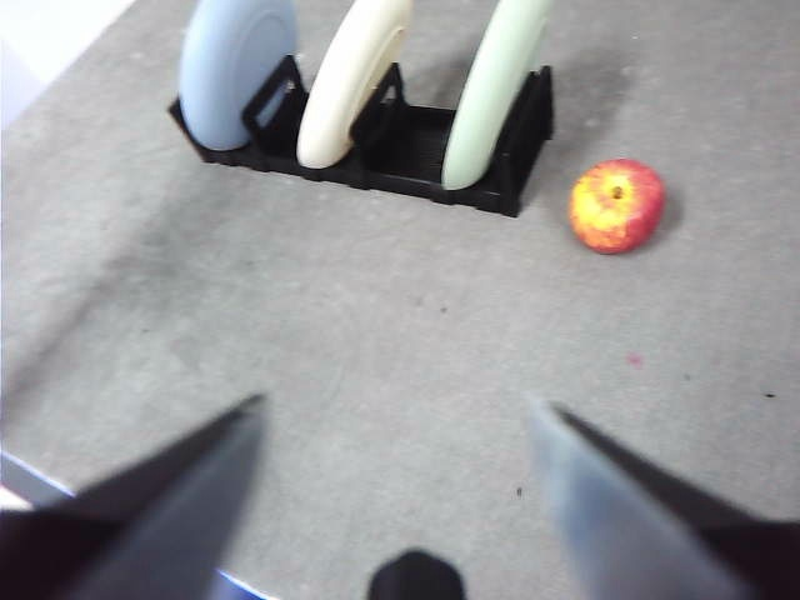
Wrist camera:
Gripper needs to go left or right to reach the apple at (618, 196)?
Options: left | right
right

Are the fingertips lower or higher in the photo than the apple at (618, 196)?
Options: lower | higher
lower

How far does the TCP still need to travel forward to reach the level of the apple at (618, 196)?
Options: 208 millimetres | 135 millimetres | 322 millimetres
322 millimetres

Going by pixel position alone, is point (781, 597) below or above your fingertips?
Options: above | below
below

